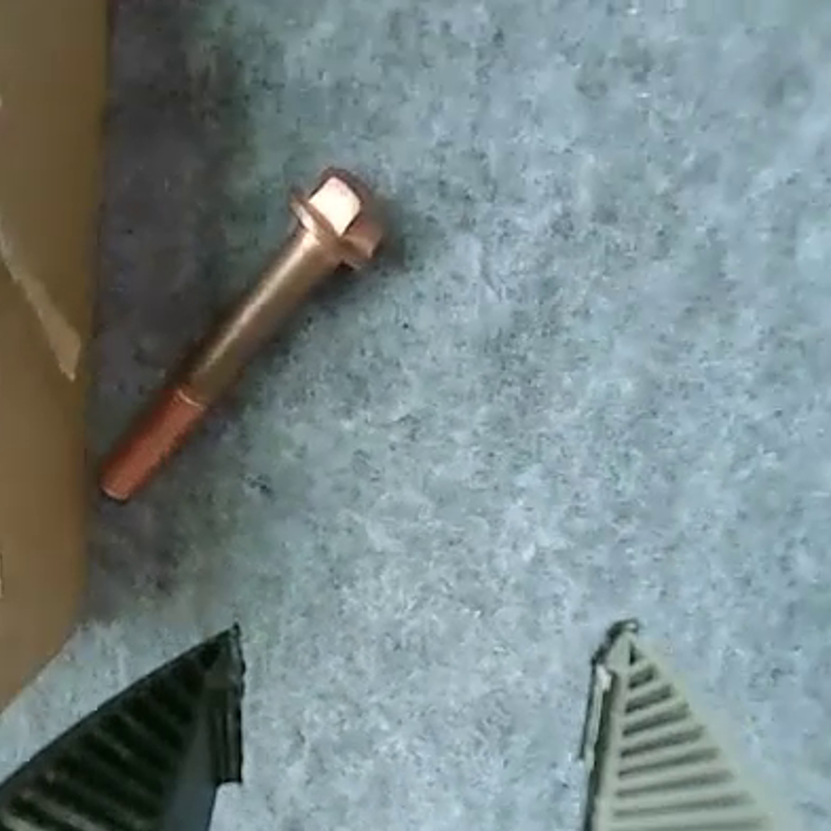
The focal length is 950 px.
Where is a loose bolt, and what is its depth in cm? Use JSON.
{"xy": [237, 339], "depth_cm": 17.3}
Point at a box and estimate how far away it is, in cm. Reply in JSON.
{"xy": [37, 318], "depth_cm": 15.7}
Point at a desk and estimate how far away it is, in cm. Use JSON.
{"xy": [681, 318], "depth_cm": 16.7}
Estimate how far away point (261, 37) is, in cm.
16.8
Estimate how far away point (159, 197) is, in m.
0.179
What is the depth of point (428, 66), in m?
0.164
